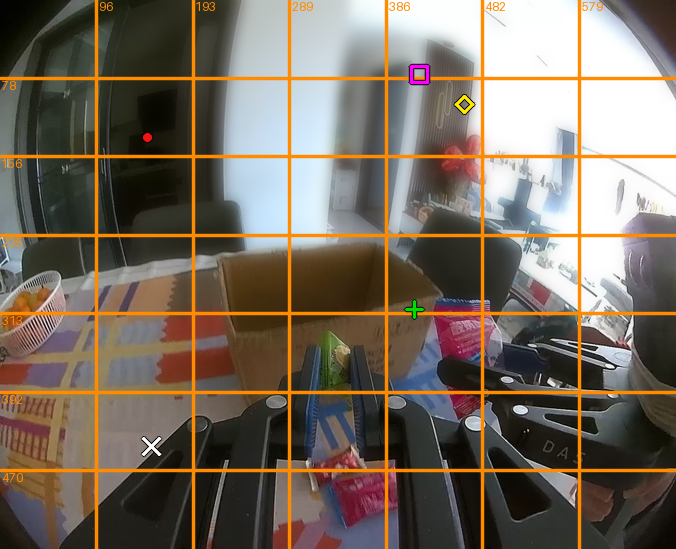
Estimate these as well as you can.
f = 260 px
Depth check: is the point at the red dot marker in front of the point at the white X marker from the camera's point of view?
No
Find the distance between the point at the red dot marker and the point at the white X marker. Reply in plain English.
My estimate is 3.71 m.
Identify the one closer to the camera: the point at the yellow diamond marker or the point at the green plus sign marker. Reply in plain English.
That would be the point at the green plus sign marker.
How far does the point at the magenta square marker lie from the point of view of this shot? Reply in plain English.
1.93 m or so.
